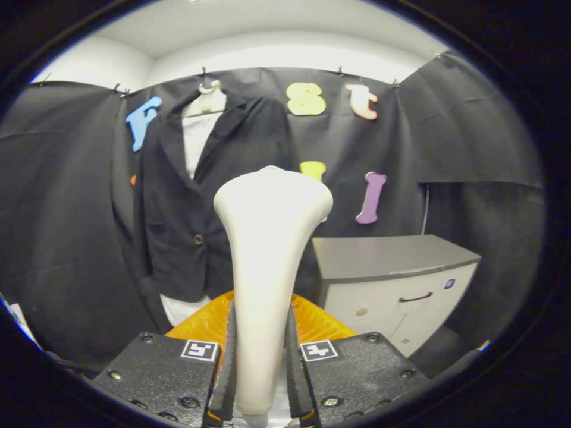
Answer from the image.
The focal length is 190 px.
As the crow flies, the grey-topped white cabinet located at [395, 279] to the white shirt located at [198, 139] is 58.3 centimetres.
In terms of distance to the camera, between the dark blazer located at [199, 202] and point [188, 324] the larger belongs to the dark blazer located at [199, 202].
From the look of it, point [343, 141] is 77.7 centimetres from the camera.
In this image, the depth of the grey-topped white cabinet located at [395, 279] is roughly 36.4 centimetres.
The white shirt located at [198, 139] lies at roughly 37.6 centimetres from the camera.
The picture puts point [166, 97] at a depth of 67.6 centimetres.
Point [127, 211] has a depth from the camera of 72.3 centimetres.
